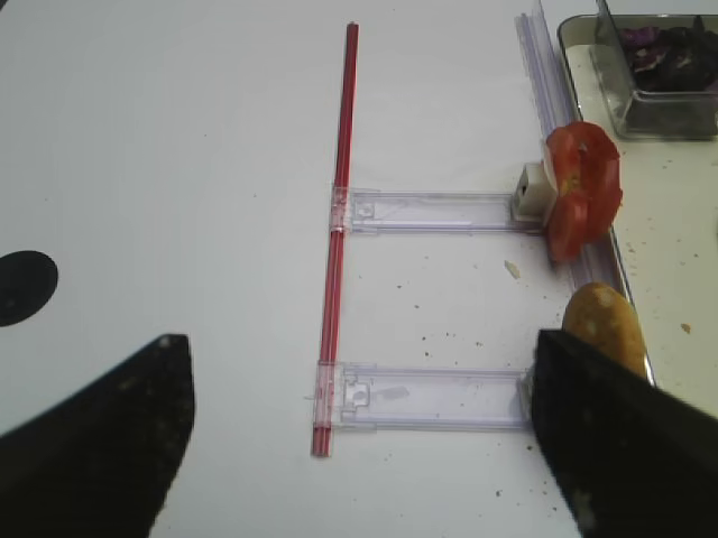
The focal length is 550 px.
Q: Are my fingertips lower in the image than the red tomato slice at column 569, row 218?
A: Yes.
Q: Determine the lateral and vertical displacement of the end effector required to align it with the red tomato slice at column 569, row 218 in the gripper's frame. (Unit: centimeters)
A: Move the gripper 13.1 cm to the right and 4.0 cm down.
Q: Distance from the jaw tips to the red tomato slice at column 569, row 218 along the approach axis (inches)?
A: About 8.7 in along the axis.
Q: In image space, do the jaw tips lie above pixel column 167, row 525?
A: Yes.
